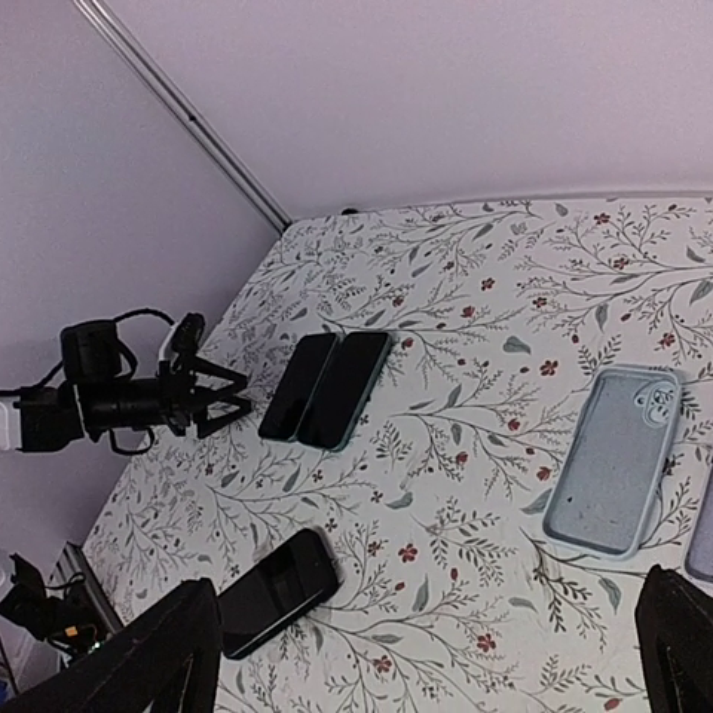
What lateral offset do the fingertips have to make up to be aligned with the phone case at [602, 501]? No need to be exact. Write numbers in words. Thirteen centimetres right.
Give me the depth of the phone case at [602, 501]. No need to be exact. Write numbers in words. Thirty-four centimetres.
